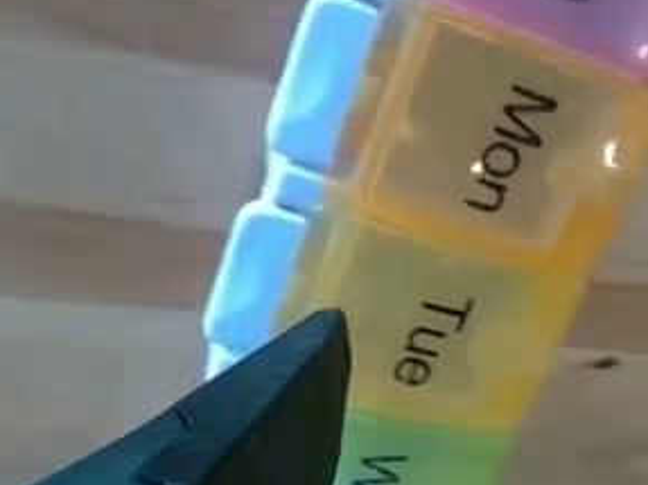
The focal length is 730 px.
<question>what is distance of the pill organiser at <484, 190> to the camera
(a) 5.2 cm (b) 10.0 cm (c) 19.0 cm</question>
<answer>(b)</answer>
<question>what is distance of the point at <168, 217> to the camera
(a) 19.0 cm (b) 28.3 cm (c) 12.7 cm</question>
<answer>(c)</answer>
<question>what is distance of the point at <152, 201> to the camera
(a) 18.0 cm (b) 25.7 cm (c) 12.6 cm</question>
<answer>(c)</answer>
<question>what is distance of the point at <328, 314> to the camera
(a) 6.1 cm (b) 29.8 cm (c) 10.3 cm (d) 17.5 cm</question>
<answer>(c)</answer>
<question>what is distance of the point at <588, 14> to the camera
(a) 9.1 cm (b) 6.0 cm (c) 4.0 cm</question>
<answer>(a)</answer>
<question>what is distance of the point at <497, 163> to the camera
(a) 9.8 cm (b) 4.3 cm (c) 2.9 cm (d) 6.5 cm</question>
<answer>(a)</answer>
<question>Estimate the camera's range to the point at <53, 201>.
(a) 19.9 cm (b) 12.4 cm (c) 7.8 cm (d) 4.9 cm</question>
<answer>(b)</answer>
<question>Does the point at <75, 258> sit beyond the 5.7 cm mark from the camera?
(a) No (b) Yes</question>
<answer>(b)</answer>
